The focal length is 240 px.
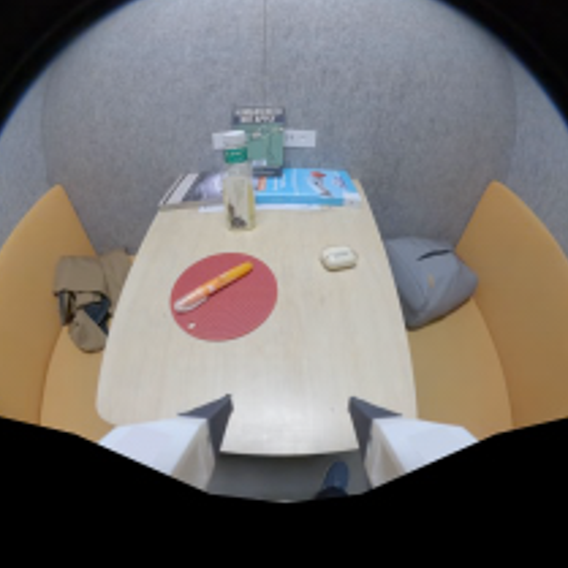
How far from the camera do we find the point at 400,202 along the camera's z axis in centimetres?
72.4

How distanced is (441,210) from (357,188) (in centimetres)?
40.2

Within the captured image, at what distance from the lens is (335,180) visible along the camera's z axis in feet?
1.979

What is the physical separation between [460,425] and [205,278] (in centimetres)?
73.3

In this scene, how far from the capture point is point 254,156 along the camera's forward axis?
570 millimetres

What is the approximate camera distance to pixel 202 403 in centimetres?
25.0

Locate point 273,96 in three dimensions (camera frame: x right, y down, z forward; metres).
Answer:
(-0.029, -0.497, 0.478)

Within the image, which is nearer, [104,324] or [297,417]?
[297,417]

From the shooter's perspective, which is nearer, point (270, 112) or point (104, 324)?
point (270, 112)

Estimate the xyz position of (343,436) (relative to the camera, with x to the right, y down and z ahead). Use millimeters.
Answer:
(68, 174, 225)

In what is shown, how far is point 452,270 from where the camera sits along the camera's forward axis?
22.91 inches

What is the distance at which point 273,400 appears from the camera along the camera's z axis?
0.840 feet

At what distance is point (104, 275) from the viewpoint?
0.666 meters

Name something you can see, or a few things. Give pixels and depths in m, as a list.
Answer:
- green card stand (262, 145): 0.551 m
- bag (85, 300): 0.579 m
- pale wooden table (294, 365): 0.288 m
- small bottle (240, 199): 0.418 m
- round red mat (224, 297): 0.356 m
- grey cushion (428, 275): 0.577 m

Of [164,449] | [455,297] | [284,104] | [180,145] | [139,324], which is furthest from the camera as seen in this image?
[455,297]

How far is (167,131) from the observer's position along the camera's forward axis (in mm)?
524

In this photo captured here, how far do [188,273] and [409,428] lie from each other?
38.9cm

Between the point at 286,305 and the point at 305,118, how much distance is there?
0.520 m
